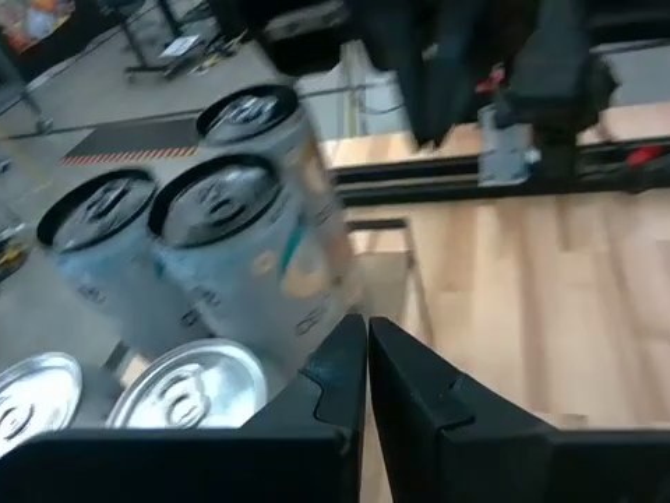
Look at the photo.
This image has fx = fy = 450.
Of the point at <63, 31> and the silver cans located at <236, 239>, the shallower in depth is the silver cans located at <236, 239>.
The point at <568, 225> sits 50.6 centimetres from the camera.
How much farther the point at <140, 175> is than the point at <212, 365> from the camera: 4.0 centimetres.
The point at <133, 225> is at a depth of 16.9 centimetres.
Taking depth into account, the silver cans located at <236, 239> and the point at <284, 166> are 3.5 centimetres apart.
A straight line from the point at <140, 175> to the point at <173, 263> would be 5.9 centimetres long.
